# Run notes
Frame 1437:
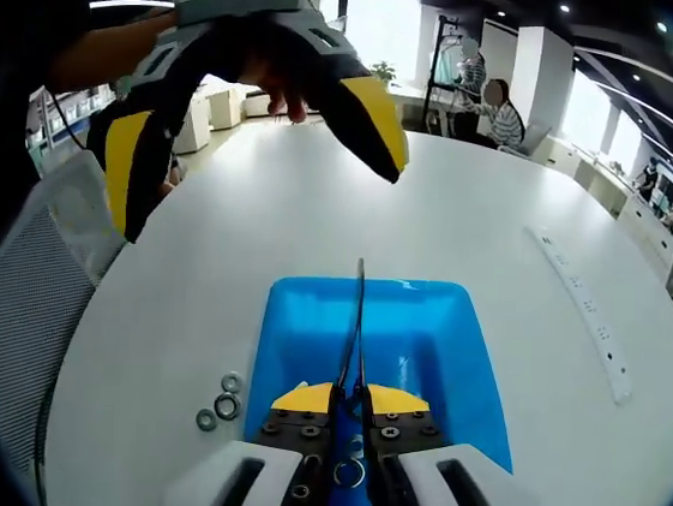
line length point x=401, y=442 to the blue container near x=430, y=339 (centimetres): 11.9
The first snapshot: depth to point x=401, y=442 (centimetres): 5.8
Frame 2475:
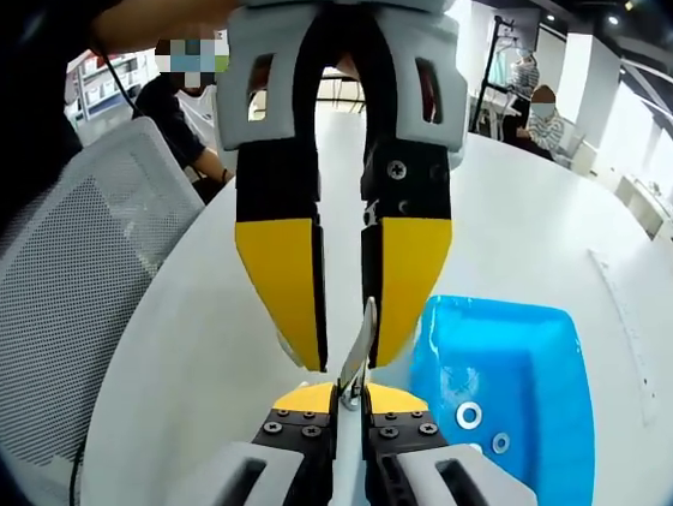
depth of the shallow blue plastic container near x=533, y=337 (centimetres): 14.1
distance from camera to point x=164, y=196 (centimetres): 25.2
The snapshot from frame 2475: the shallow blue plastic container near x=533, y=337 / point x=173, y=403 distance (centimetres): 27.2
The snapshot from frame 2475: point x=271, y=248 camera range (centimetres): 6.4
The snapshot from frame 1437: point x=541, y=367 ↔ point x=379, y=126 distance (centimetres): 22.2
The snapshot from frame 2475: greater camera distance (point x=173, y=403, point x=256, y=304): point x=256, y=304
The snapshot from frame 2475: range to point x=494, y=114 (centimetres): 159.0
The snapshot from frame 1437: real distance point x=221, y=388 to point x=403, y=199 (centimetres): 30.4
